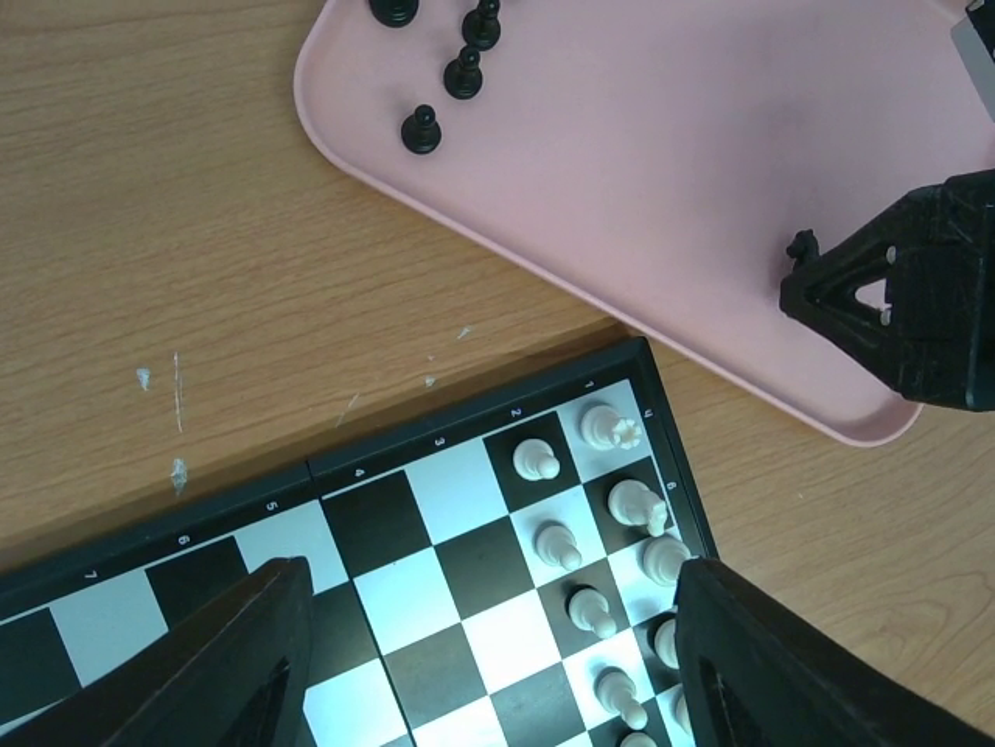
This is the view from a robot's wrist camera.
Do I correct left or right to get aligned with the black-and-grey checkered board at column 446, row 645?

left

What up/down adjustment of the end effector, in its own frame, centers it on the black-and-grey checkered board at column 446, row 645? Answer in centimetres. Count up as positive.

-11.9

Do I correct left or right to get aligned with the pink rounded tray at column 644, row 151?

right

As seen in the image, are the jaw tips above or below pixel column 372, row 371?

below

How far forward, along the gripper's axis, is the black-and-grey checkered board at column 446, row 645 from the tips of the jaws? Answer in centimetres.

9.5

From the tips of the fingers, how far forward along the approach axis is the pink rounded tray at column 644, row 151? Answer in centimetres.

20.8

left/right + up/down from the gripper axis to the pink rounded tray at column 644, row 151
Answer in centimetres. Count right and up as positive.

(6.4, 4.9)

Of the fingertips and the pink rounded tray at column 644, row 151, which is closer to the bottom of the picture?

the fingertips

